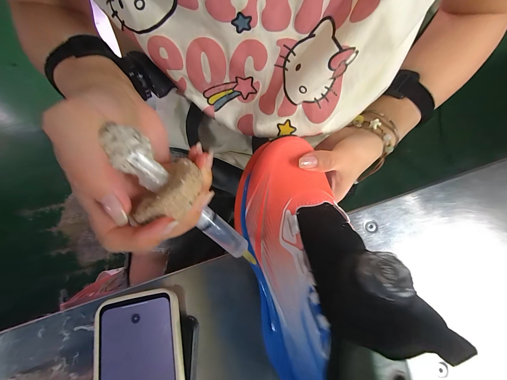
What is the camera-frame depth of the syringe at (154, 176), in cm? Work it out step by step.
Edges: (99, 139), (255, 261)
True span across the line of sight ≈ 13.5 cm
Span in pixels = sqrt((255 - 99)^2 + (261 - 139)^2) = 198 px
Focal length ≈ 220 px
Distance from the camera = focal length * true span / span in pixels = 220 * 13.5 / 198 = 15.0 cm
